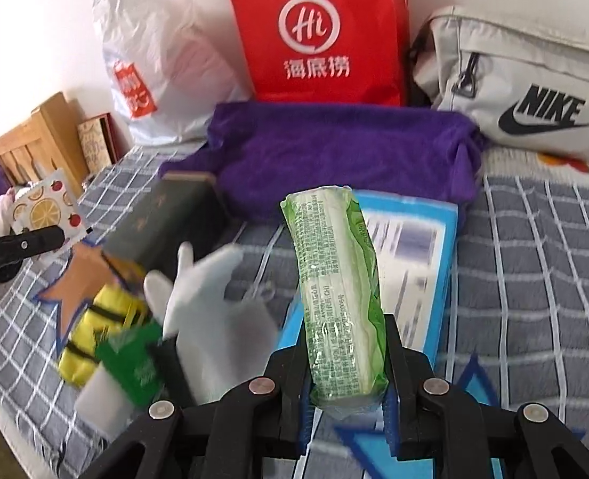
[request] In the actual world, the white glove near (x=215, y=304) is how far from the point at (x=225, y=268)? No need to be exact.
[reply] 3 cm
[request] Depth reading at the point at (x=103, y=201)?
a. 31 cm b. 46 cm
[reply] b
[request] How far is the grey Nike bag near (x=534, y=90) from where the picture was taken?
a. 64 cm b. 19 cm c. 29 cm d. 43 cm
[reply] c
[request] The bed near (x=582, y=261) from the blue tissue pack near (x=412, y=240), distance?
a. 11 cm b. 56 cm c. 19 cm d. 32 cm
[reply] c
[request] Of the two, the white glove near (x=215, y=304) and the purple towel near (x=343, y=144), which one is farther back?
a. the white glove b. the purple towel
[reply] b
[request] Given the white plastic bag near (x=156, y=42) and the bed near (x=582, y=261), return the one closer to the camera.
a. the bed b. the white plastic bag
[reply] a
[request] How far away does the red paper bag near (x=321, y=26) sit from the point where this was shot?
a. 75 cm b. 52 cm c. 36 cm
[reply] c
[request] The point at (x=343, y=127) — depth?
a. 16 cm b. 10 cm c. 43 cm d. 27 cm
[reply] c
